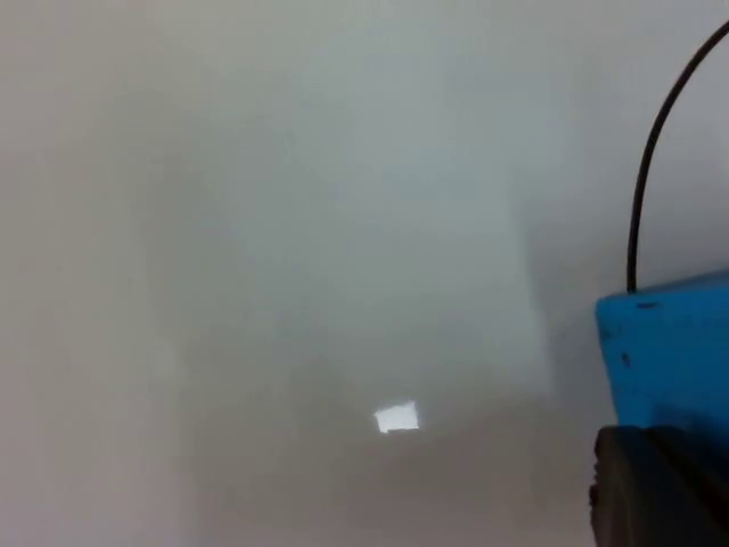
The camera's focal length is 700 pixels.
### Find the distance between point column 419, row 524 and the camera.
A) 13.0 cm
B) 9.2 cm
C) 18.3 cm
A

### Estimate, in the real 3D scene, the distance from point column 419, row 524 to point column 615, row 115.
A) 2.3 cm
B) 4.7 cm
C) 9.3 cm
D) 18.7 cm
C

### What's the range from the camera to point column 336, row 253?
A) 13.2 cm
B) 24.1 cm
A

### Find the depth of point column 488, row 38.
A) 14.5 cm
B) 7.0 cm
A

